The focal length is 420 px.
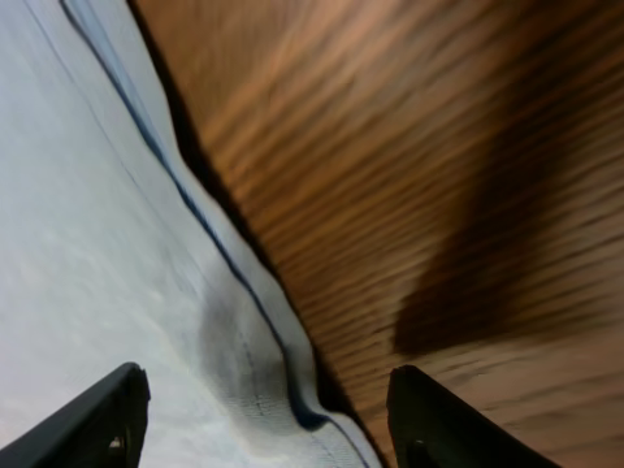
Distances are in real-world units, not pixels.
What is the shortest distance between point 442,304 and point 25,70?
0.378 ft

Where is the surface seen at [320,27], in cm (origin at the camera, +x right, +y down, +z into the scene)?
(0.1, -3.7, 7.6)

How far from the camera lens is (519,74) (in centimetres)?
7.2

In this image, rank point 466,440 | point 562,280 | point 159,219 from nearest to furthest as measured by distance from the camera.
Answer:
point 466,440 < point 562,280 < point 159,219

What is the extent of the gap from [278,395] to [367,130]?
8.4 cm

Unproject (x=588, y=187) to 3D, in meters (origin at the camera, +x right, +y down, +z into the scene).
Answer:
(0.047, -0.008, 0.077)

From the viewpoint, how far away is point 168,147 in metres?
0.097

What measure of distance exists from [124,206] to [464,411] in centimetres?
9.2

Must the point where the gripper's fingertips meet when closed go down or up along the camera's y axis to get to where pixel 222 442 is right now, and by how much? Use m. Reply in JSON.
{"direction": "down", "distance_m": 0.040}

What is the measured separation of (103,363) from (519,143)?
5.82 inches

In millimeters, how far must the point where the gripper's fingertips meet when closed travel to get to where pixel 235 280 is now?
29

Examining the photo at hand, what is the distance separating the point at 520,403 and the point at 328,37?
0.091 meters

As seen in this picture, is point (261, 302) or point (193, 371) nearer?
point (261, 302)

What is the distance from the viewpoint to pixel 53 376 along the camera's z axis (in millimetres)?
165

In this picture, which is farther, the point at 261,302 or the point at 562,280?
the point at 261,302

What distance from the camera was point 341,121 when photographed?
3.28 inches

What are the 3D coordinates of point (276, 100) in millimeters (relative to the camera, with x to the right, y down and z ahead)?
(-7, -27, 85)

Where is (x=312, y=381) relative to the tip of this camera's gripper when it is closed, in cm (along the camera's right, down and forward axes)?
(1.0, 0.7, 2.5)

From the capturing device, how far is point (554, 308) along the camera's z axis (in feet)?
0.293

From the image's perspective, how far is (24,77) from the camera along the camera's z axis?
99mm

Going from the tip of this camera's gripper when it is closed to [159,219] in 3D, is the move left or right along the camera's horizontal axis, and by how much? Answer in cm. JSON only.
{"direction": "left", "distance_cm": 3.0}

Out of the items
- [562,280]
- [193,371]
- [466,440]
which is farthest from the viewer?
[193,371]

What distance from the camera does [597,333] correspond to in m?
0.089

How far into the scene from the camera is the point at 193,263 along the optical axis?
112 millimetres

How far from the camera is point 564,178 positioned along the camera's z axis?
0.254ft

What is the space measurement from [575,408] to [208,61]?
0.358 feet
